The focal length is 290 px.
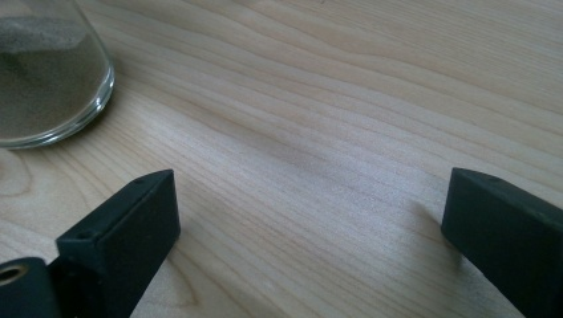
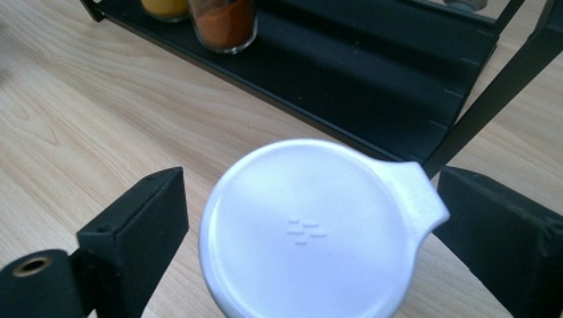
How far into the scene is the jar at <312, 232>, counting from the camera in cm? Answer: The jar at <312, 232> lies at roughly 7.9 cm from the camera.
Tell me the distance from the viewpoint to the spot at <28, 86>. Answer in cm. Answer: The spot at <28, 86> lies at roughly 29.0 cm from the camera.
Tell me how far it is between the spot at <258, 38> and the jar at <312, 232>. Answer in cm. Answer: The distance separating the spot at <258, 38> and the jar at <312, 232> is roughly 25.8 cm.
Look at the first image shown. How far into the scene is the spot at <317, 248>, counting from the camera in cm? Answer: The spot at <317, 248> lies at roughly 9.4 cm from the camera.
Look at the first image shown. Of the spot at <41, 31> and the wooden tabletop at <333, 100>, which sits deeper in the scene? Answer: Comparing the spot at <41, 31> with the wooden tabletop at <333, 100>, the object at greater depth is the wooden tabletop at <333, 100>.
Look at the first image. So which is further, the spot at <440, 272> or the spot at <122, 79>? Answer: When the spot at <440, 272> and the spot at <122, 79> are compared by camera distance, the farther is the spot at <122, 79>.
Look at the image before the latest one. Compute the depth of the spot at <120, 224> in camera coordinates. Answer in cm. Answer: Seen from the camera, the spot at <120, 224> lies at a depth of 5.7 cm.
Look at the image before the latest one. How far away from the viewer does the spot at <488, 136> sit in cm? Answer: Measured from the camera, the spot at <488, 136> is 11.3 cm away.
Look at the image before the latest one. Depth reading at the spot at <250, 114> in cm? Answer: The spot at <250, 114> is at a depth of 12.0 cm.
